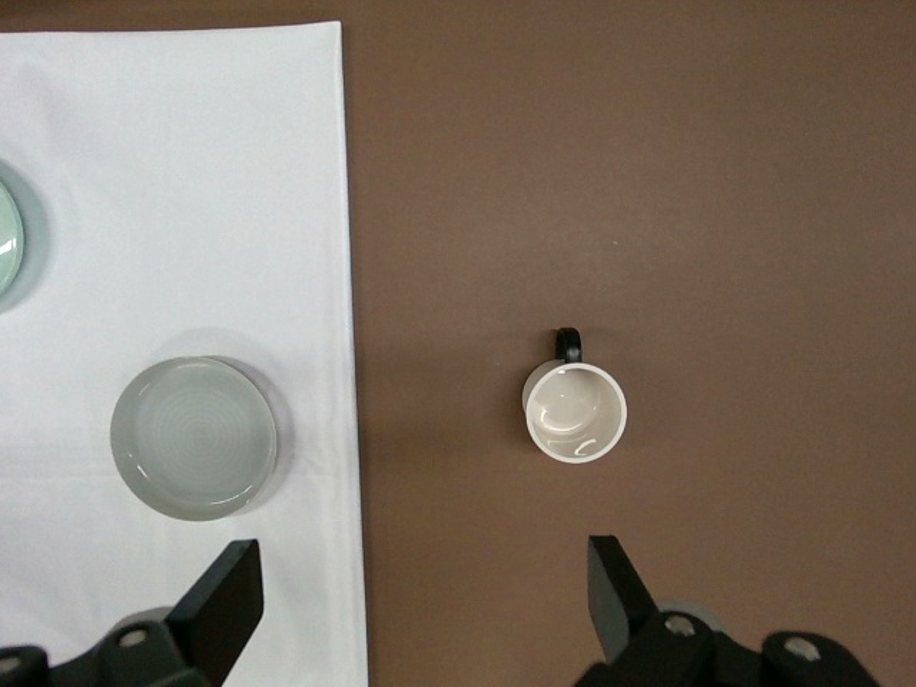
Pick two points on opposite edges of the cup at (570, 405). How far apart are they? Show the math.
True size ≈ 10.8 cm
Edges: (540, 366), (606, 452)
Size in the image = √((606 - 540)² + (452 - 366)²) = 108 px
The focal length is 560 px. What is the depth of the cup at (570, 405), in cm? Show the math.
Depth = focal length × true size / size in the image = 560 × 10.8 / 108 = 56.0 cm
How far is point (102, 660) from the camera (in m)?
0.098
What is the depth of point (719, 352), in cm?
59.2
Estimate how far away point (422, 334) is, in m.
0.600
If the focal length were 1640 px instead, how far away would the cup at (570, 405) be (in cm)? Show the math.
Depth = focal length × true size / size in the image = 1640 × 10.8 / 108 = 164.0 cm
